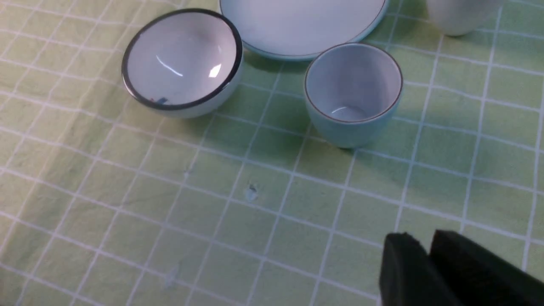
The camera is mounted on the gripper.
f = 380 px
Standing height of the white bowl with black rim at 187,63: 5 cm
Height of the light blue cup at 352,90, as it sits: 8 cm
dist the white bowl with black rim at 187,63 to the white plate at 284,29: 11 cm
